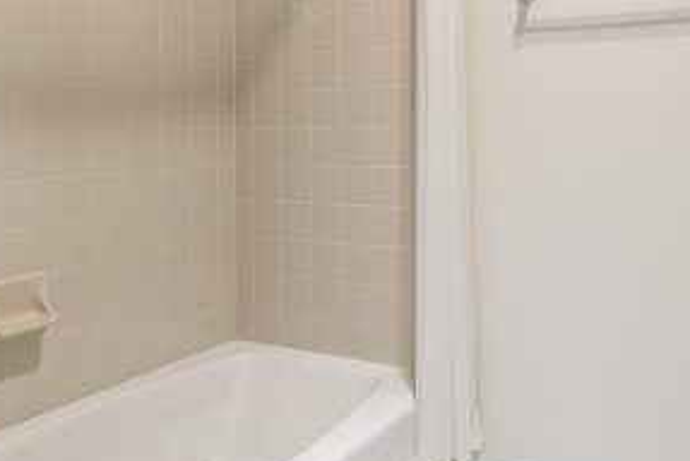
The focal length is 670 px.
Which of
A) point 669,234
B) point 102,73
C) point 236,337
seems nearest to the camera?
point 669,234

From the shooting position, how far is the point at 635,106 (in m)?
1.48

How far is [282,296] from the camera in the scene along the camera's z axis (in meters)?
2.15

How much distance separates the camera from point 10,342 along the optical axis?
5.45ft

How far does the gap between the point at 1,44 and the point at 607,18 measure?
4.56 feet

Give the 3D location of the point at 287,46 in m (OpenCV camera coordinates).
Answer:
(-0.17, -0.56, 2.00)

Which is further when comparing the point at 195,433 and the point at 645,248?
the point at 195,433

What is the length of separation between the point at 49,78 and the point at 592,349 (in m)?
1.46

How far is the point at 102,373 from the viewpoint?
6.19 ft

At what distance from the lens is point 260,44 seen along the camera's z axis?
6.71 feet

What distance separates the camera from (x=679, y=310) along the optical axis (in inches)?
59.4

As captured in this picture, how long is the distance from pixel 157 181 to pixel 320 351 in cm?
69

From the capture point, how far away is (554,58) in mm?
1570

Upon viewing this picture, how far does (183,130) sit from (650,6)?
132 centimetres

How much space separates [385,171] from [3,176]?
3.01ft

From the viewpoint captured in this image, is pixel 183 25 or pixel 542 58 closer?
pixel 542 58

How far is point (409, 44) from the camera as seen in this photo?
70.1 inches

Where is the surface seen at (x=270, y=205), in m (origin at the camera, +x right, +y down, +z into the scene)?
(-0.22, -0.09, 2.12)

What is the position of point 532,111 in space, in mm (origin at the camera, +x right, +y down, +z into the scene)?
(477, -302, 1622)

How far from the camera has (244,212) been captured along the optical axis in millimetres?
2185

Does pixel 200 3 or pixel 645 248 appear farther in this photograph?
pixel 200 3

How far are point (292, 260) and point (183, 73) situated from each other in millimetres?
642

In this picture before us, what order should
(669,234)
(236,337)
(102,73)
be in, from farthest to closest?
1. (236,337)
2. (102,73)
3. (669,234)
